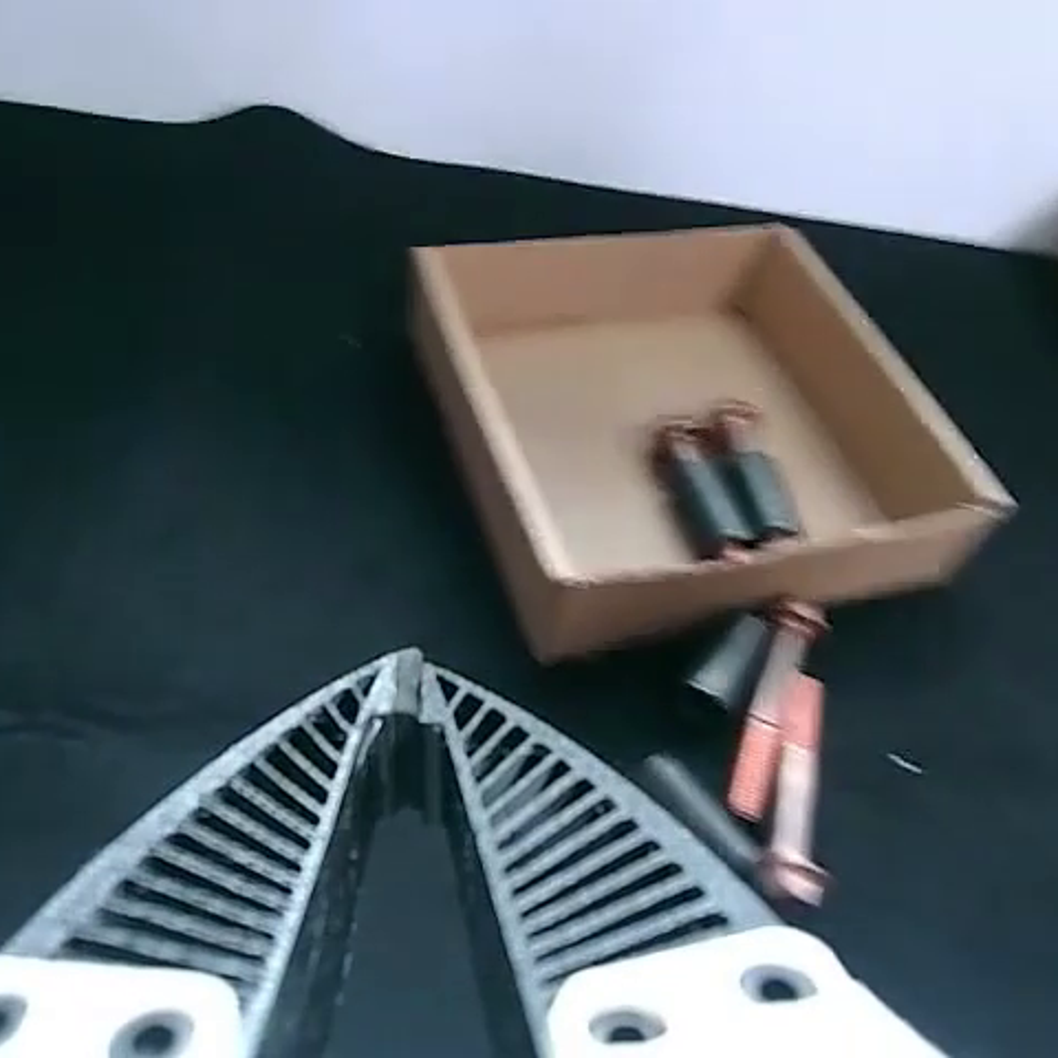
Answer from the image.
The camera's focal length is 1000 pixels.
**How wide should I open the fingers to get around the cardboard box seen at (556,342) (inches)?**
around 5.8 inches

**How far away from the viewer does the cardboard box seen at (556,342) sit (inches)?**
around 14.1 inches

